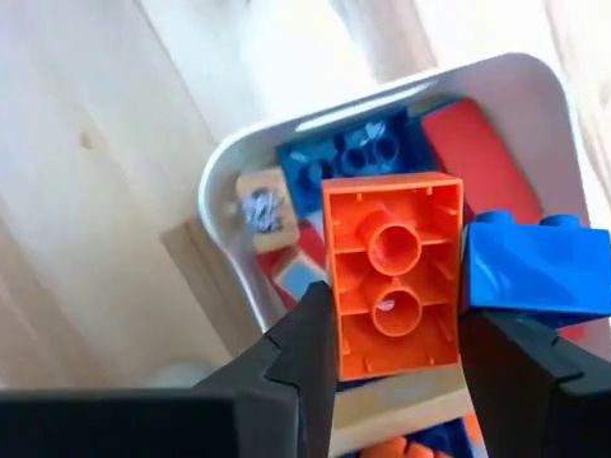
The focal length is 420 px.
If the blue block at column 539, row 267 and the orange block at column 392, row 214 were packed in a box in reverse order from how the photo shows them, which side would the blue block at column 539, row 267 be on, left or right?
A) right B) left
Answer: B
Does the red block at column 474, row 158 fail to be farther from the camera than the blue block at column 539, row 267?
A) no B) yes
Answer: A
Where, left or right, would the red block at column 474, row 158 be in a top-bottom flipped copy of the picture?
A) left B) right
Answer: B
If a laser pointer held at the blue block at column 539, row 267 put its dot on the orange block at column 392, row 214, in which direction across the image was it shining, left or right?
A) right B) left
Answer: B
